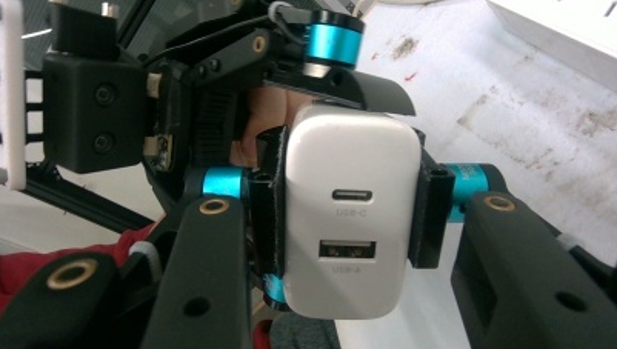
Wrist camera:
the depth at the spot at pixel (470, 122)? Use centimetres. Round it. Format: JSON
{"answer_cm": 21}
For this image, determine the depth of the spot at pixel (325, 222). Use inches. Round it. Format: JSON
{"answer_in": 3}
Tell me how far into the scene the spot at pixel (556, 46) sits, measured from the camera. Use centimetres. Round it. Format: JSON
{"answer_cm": 17}
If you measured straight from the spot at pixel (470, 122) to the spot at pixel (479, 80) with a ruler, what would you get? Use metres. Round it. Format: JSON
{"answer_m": 0.03}
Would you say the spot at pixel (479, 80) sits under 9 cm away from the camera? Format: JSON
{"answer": false}
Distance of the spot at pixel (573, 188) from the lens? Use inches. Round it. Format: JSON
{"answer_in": 6}
